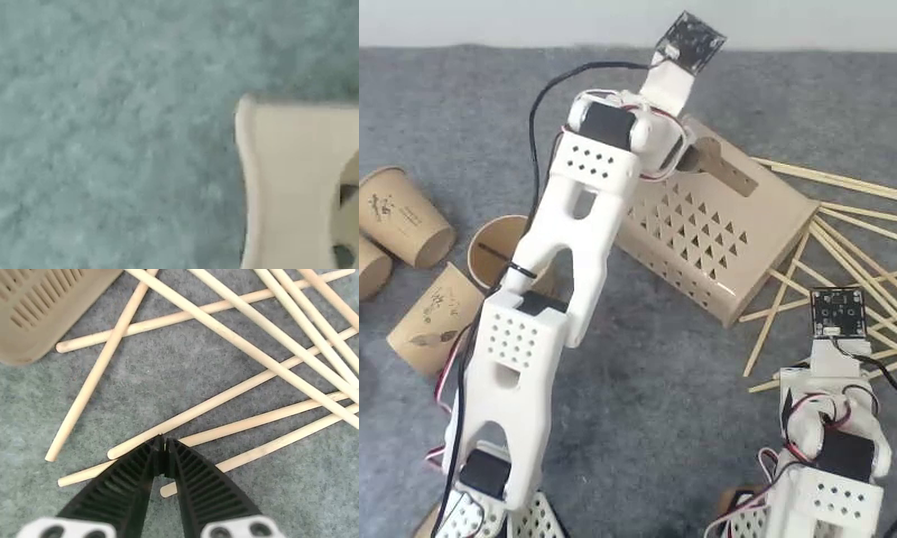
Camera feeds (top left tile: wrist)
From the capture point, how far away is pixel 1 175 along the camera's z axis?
230mm

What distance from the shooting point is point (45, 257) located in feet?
0.72

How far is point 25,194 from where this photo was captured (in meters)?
0.23

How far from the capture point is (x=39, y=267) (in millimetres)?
220

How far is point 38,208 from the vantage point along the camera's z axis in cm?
22.5

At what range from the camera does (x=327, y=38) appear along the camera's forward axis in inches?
8.48

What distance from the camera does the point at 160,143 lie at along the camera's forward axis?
21.9cm
